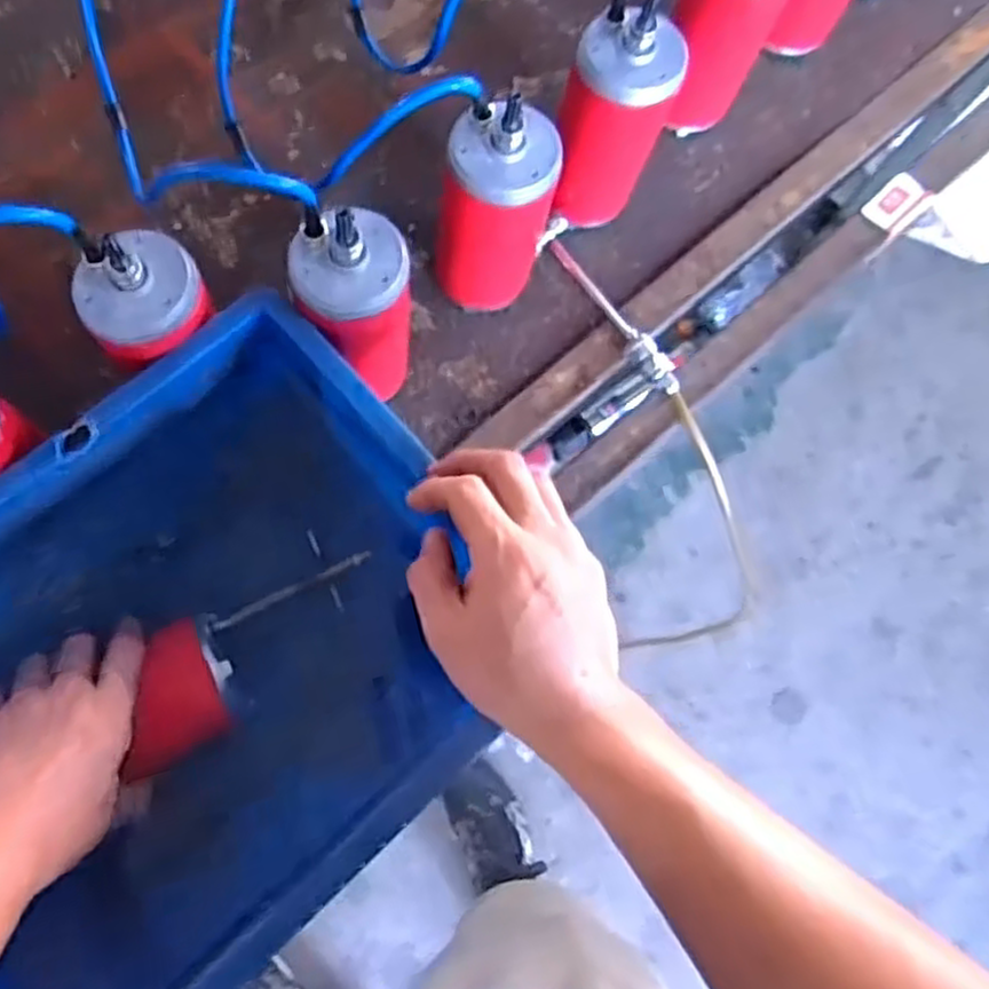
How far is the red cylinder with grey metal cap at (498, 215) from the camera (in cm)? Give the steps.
Edges: (512, 92), (486, 312)
Real span: about 16.1 cm
Span in pixels = sqrt((512 - 486)^2 + (312 - 92)^2) = 222 px
Focal length: about 830 px
Distance = focal length * real span / span in pixels = 830 * 16.1 / 222 = 60.2 cm
